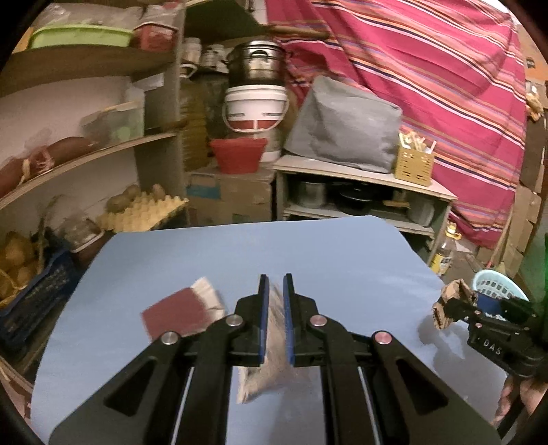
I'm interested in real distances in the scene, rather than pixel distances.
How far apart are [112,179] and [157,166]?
20.4 cm

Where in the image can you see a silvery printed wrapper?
[271, 346]

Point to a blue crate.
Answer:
(34, 301)

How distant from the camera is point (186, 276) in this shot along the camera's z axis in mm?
339

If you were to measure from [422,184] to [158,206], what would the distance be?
102.8cm

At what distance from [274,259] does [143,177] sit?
29.55 inches

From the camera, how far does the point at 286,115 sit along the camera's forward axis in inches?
37.38

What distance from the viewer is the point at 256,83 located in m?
0.79

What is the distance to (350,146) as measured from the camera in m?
0.77

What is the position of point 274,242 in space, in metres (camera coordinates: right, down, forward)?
(0.001, 0.037, 0.430)

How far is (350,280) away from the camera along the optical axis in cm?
33.7

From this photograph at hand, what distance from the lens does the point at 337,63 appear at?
0.82 m

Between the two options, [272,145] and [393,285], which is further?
[272,145]

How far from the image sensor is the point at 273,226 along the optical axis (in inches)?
18.99

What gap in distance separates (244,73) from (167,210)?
2.230 ft

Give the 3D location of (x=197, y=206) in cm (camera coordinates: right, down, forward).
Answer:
(-31.0, -7.1, 80.7)

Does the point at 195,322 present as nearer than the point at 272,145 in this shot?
Yes

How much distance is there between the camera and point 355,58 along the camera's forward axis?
2.582 ft

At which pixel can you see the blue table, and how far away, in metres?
(308, 246), 0.421 metres

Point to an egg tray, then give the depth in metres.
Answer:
[144, 212], 0.659 metres

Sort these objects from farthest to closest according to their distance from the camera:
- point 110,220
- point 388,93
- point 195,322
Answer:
point 388,93
point 110,220
point 195,322

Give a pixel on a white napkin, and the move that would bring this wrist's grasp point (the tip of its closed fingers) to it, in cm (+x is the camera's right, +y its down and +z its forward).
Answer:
[209,295], offset (-9.2, 6.6, 14.6)
